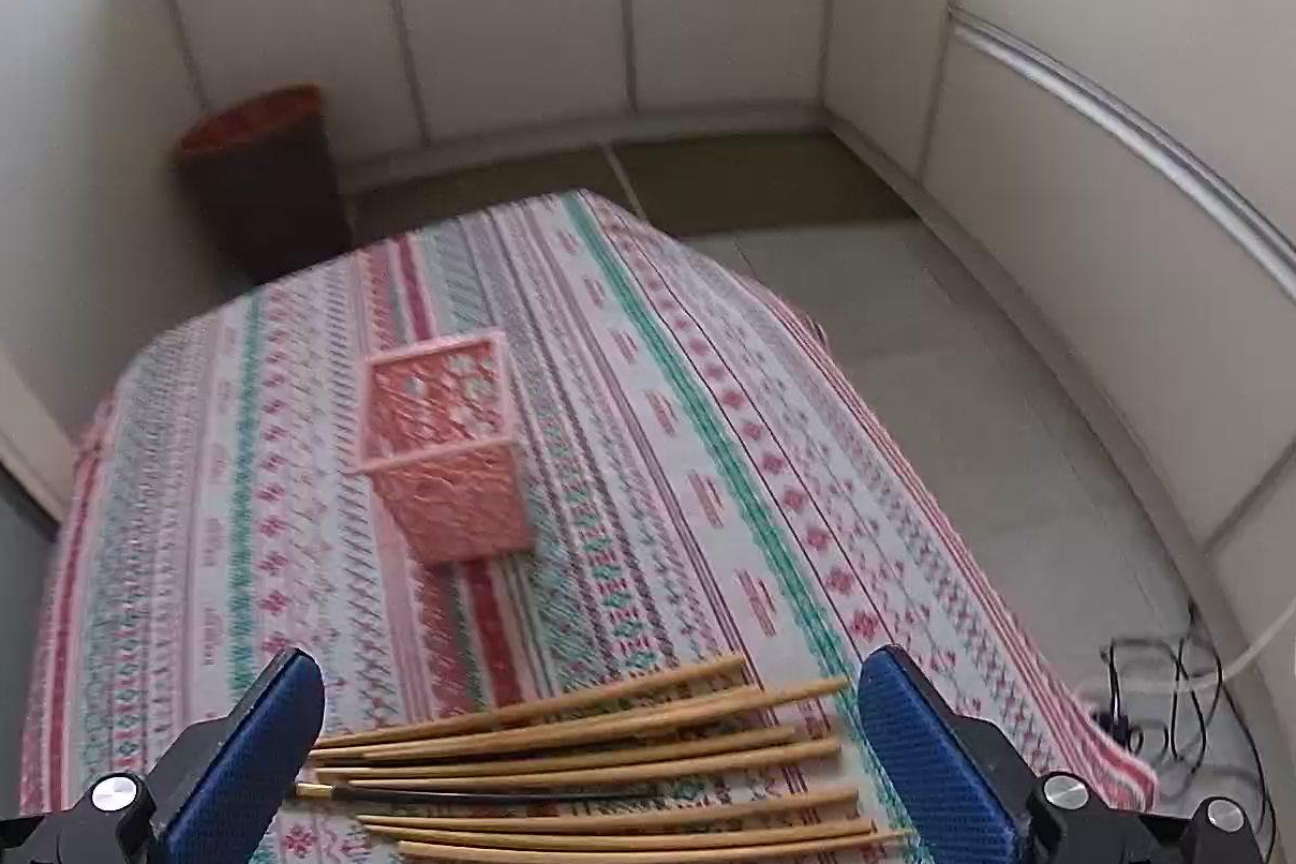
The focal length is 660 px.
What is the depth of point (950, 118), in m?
0.771
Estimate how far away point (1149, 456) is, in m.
0.545
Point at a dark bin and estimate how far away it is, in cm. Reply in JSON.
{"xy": [258, 165], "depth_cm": 82.9}
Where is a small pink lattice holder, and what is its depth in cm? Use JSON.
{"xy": [436, 451], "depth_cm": 28.6}
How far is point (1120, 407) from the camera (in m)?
0.585
